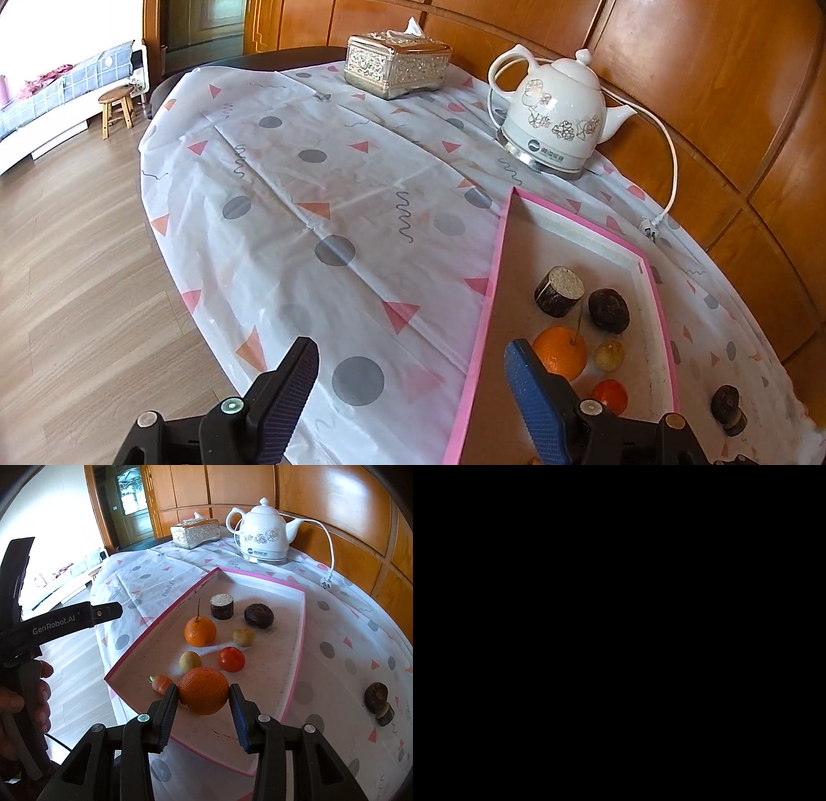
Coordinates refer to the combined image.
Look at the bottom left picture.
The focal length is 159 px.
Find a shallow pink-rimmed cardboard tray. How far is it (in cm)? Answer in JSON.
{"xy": [299, 646], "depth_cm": 16.5}
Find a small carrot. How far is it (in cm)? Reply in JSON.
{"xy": [161, 684], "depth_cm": 16.0}
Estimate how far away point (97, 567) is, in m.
1.542
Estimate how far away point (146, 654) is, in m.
0.211
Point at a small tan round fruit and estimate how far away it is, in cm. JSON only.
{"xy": [190, 662], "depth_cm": 17.2}
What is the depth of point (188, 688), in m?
0.107
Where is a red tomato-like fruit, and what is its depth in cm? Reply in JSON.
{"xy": [232, 659], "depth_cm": 17.0}
